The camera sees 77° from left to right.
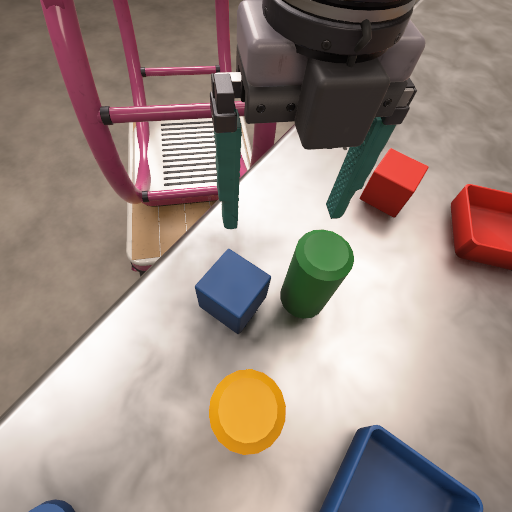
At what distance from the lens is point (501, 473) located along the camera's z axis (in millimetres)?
269

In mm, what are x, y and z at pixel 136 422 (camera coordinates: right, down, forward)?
(-100, 140, 268)

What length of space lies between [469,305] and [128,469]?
1.187 feet

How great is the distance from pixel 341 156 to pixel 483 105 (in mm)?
291

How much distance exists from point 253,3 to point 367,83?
6.6 centimetres

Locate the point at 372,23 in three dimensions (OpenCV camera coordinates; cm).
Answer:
(4.4, -8.8, 12.1)

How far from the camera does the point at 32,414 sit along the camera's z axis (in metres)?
0.27

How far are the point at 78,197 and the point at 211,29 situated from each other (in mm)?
1534

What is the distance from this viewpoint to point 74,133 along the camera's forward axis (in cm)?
156.6

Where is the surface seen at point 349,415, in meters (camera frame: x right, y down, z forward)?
(0.083, 0.141, 0.282)

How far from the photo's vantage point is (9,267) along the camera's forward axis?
1.20 meters

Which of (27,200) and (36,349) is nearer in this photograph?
(36,349)

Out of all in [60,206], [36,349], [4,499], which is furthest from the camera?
[60,206]

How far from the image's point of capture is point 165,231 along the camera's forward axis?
1.10 metres

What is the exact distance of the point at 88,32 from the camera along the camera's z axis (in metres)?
2.01

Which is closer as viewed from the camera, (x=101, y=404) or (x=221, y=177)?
(x=221, y=177)

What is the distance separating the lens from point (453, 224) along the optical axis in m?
0.39

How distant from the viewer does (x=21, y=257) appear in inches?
48.13

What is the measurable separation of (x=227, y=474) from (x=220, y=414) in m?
0.10

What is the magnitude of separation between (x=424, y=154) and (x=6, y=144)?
5.885 ft

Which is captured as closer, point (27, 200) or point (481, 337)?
point (481, 337)

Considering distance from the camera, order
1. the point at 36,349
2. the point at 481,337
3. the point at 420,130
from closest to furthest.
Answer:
the point at 481,337
the point at 420,130
the point at 36,349

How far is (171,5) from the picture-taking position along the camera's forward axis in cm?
224.6
